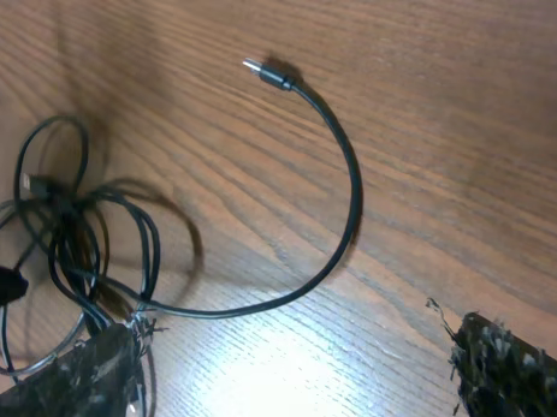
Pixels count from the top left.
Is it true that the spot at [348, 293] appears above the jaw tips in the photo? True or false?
true
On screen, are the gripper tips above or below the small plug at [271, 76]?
below
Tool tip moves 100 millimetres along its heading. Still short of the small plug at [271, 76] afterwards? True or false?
true
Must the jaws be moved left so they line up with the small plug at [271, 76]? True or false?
true
